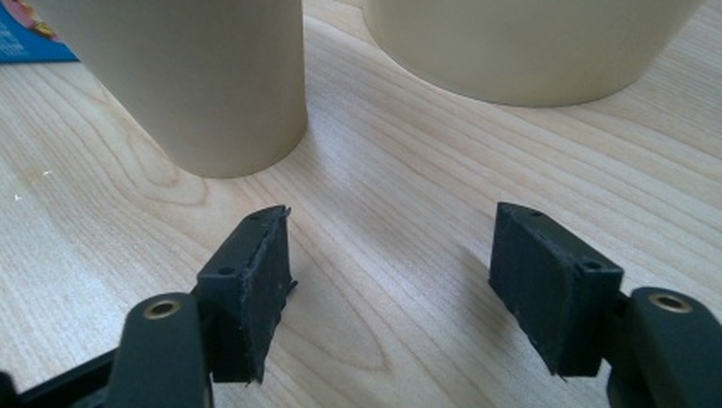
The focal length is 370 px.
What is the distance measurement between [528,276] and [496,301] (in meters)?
0.032

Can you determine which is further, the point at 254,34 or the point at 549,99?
the point at 549,99

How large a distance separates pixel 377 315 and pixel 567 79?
10.7 cm

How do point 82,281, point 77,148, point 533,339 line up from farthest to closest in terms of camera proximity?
point 77,148 → point 82,281 → point 533,339

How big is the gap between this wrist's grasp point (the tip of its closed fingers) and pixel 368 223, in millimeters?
8

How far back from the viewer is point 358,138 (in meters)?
0.135

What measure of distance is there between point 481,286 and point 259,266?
0.066m

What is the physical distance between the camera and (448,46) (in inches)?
5.27

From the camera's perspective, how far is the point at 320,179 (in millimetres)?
125

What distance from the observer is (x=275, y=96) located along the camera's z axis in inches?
4.18

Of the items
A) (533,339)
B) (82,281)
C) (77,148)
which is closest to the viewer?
(533,339)

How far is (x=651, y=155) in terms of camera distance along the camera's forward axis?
131mm

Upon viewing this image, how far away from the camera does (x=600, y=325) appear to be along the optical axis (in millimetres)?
62

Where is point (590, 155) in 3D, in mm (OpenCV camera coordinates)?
(82, -17, 131)

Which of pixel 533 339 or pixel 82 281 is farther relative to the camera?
pixel 82 281

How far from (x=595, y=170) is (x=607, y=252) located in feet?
0.103

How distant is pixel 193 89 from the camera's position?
0.296 ft

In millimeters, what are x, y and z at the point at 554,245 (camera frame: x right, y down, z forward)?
(36, 8, 68)

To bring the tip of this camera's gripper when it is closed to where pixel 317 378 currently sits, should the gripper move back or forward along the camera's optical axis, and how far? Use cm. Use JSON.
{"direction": "back", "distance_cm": 1.9}

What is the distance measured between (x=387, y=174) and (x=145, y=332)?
88mm

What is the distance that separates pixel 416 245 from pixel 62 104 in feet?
0.479

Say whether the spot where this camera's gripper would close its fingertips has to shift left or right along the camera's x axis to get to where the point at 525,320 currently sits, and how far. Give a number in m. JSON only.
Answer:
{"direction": "right", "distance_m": 0.025}

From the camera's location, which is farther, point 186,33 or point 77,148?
point 77,148

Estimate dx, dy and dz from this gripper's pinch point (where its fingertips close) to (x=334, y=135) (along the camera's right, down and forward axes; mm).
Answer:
(-18, -32, 23)

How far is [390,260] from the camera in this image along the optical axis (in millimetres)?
110

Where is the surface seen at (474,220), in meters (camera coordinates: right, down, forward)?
(0.036, 0.005, 0.118)

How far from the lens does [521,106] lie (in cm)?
14.3
